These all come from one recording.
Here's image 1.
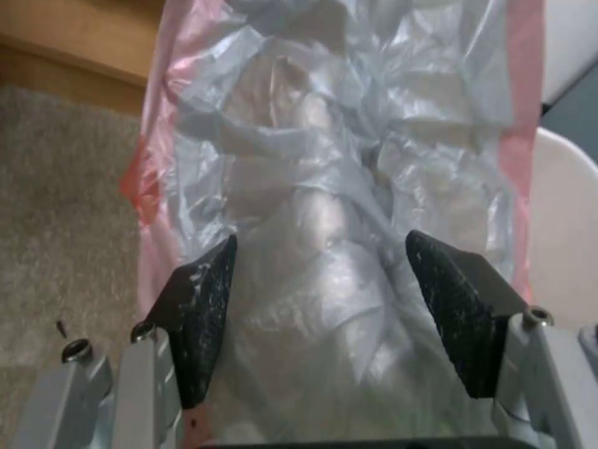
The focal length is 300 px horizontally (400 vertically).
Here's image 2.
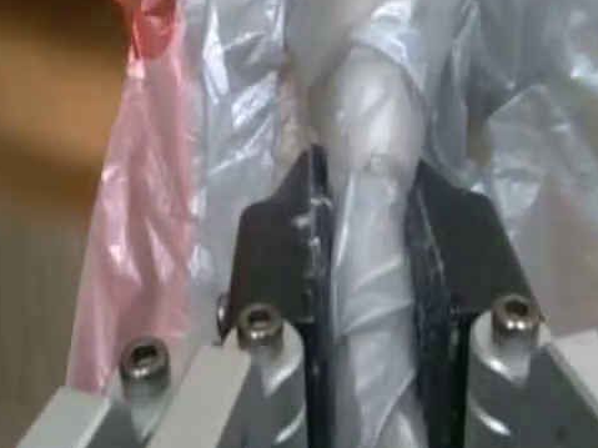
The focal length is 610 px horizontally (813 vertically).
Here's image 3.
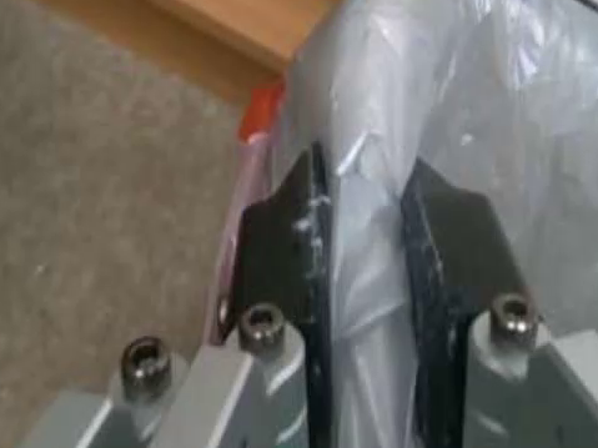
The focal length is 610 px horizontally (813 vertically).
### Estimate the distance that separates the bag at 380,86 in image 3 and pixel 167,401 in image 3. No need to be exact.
Approximately 8 cm

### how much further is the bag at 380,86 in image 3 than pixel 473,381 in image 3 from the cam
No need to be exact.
Approximately 5 cm

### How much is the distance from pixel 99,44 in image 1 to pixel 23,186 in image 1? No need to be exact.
Approximately 15 cm

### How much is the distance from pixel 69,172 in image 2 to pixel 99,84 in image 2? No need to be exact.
Approximately 6 cm

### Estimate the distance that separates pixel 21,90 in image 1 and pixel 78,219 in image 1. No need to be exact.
Approximately 14 cm

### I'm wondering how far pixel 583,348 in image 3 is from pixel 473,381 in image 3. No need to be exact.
Approximately 2 cm

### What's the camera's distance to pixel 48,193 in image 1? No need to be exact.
Approximately 35 cm

